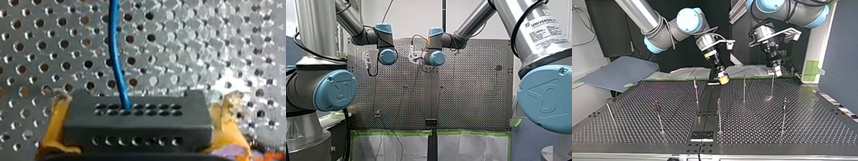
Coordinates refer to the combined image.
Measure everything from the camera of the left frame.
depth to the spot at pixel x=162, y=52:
14.6 inches.
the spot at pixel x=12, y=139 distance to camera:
14.1 inches.
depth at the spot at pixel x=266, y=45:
14.9 inches.
